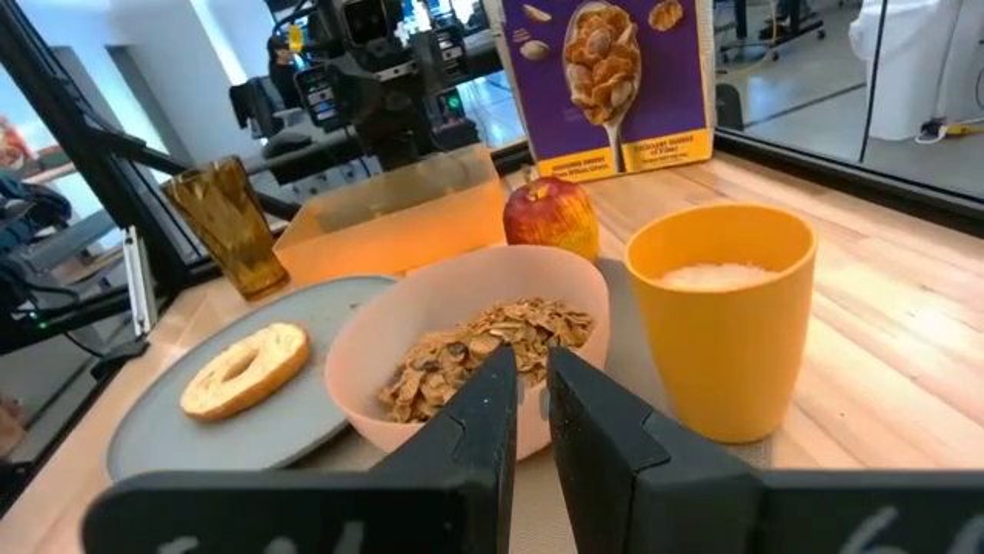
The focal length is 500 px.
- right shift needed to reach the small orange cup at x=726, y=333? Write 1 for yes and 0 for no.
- 1
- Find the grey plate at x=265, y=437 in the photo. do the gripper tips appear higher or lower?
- higher
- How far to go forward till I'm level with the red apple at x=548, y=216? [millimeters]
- around 280 mm
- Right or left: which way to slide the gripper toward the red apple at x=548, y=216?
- right
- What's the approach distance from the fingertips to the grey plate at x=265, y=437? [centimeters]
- around 19.8 cm
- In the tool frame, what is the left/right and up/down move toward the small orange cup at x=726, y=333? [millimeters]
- 86 mm right, 36 mm down
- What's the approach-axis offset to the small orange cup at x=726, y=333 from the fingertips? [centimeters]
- around 8.6 cm
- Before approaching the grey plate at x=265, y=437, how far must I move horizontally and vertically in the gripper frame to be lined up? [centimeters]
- 17.3 cm left, 17.7 cm down
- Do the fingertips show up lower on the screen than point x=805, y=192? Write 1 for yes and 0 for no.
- 1
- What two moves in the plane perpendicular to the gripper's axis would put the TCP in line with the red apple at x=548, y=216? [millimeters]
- 34 mm right, 33 mm down
